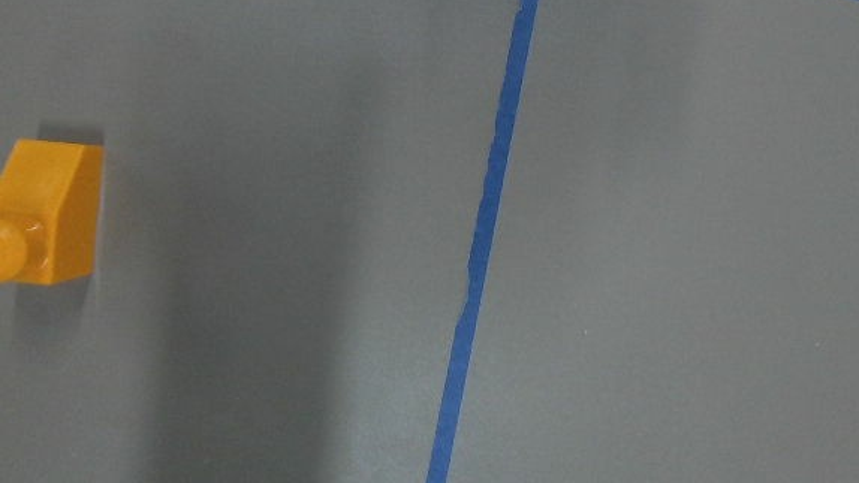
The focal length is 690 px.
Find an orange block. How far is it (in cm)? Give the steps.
Pixel: (51, 180)
Opposite edges: (43, 282), (53, 142)
Size in pixels = √((53 - 43)² + (282 - 142)²) = 140 px
True size ≈ 6.5 cm
Depth = focal length × true size / size in pixels = 690 × 6.5 / 140 = 32.0 cm
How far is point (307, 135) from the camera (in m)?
0.344
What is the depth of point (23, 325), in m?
0.338
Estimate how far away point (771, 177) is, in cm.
35.9
